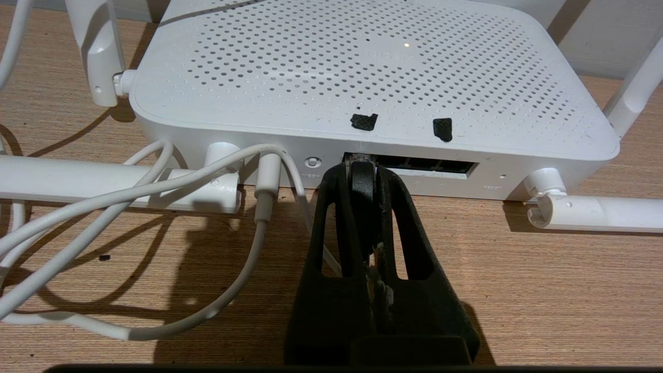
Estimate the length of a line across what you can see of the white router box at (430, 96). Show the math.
Real span ≈ 20.2 cm
Edges: (134, 79), (598, 107)
Span in pixels = sqrt((598 - 134)^2 + (107 - 79)^2) = 465 px
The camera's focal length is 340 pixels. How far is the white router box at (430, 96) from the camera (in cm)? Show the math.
Depth = focal length * real span / span in pixels = 340 * 20.2 / 465 = 14.8 cm
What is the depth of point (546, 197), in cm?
13.6
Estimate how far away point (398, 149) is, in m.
0.13
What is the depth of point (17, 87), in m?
0.16
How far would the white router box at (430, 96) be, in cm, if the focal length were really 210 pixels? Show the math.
Depth = focal length * real span / span in pixels = 210 * 20.2 / 465 = 9.1 cm
